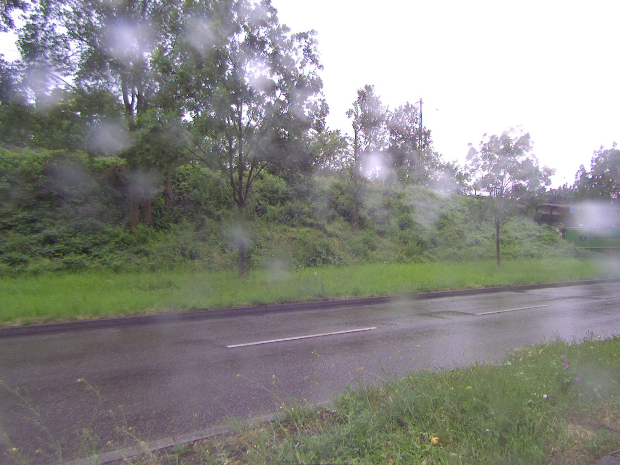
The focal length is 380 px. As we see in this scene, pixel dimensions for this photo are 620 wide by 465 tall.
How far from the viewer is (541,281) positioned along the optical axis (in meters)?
15.5

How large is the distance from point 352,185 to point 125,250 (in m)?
13.6

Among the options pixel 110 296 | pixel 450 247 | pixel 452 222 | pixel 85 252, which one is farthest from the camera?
pixel 452 222

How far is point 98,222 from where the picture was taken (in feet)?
53.0

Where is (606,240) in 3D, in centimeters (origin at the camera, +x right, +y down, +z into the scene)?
(3544, 98, 4434)

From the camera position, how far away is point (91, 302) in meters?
8.48

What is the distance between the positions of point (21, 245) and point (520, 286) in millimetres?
18615

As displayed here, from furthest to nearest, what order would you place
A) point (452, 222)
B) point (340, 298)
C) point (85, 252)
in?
point (452, 222), point (85, 252), point (340, 298)

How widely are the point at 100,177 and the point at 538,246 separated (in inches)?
1172

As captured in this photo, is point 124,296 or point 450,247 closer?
point 124,296

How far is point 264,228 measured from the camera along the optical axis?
19798 mm

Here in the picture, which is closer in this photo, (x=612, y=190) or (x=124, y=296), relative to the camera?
(x=124, y=296)

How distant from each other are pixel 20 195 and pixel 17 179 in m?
1.33

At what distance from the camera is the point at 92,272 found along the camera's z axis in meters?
13.0

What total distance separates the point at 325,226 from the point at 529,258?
13.7 meters

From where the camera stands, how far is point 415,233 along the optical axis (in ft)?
76.3

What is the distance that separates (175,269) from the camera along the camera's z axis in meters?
14.6

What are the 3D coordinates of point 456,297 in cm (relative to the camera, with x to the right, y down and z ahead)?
(527, 226, 1354)

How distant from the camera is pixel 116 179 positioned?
20095 mm

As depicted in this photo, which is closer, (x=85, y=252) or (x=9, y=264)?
(x=9, y=264)

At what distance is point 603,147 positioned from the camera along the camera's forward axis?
1120 inches

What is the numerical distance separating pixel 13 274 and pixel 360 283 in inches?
431

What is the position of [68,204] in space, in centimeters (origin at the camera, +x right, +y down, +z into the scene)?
(-1071, -119, 1735)
